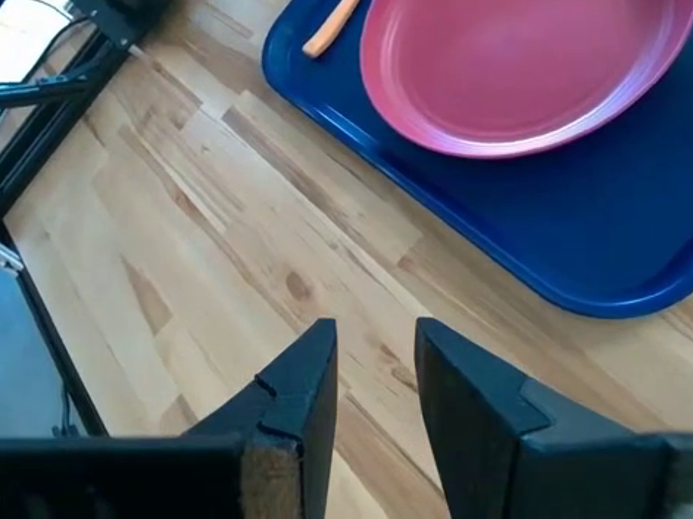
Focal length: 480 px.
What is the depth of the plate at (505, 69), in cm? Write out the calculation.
Actual size ≈ 22.5 cm
Edges: (362, 74), (662, 74)
Apparent size = 662 - 362 = 300 px
Distance = focal length * actual size / apparent size = 480 * 22.5 / 300 = 36.0 cm
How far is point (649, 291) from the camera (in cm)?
30.4
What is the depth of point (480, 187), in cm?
38.7
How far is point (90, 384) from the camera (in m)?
0.518
